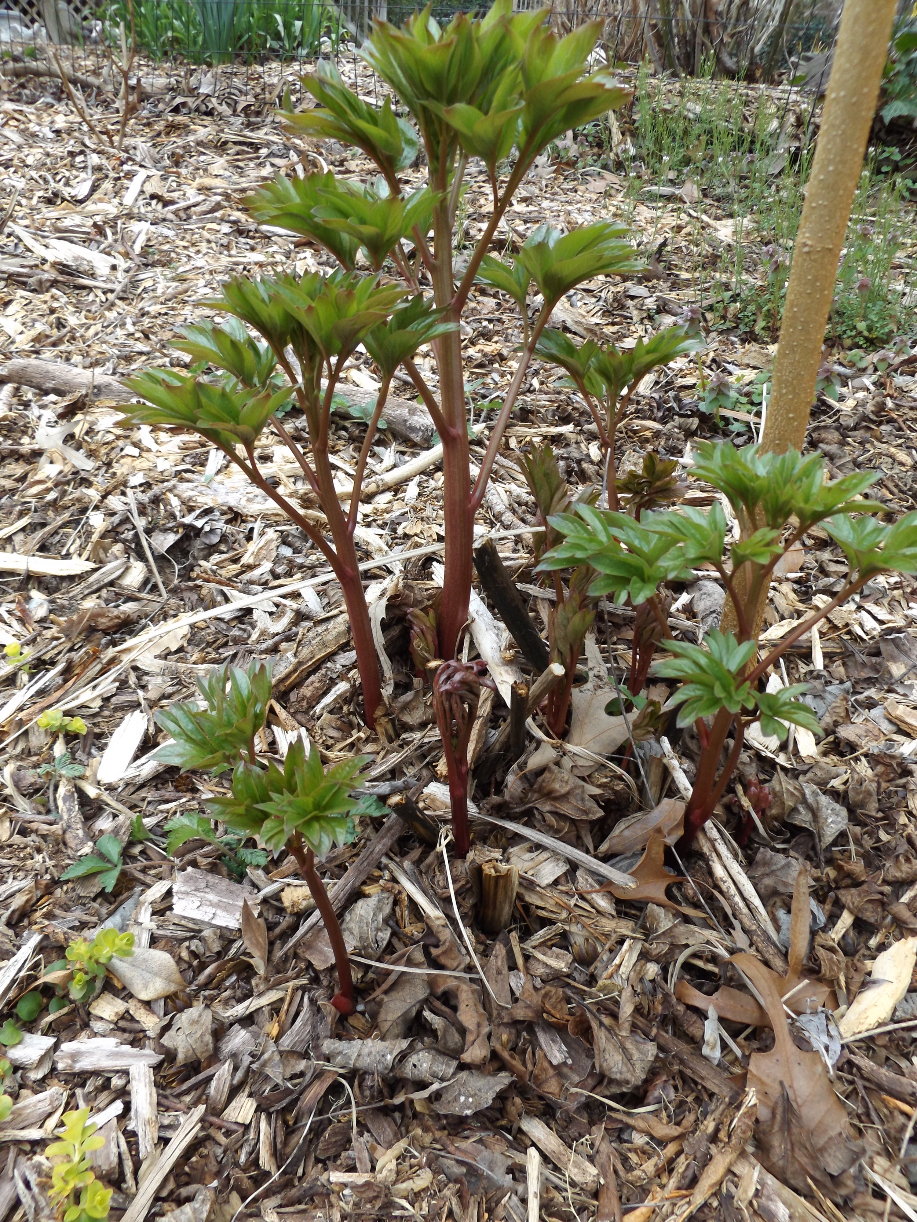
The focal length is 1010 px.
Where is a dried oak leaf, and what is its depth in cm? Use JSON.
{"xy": [799, 1093], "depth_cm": 49.7}
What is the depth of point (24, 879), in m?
0.602
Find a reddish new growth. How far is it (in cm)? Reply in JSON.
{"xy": [457, 734], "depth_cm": 55.5}
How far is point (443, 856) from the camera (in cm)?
59.6
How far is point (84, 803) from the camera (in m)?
0.652
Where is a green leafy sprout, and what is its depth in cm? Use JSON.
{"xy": [264, 789], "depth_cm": 47.1}
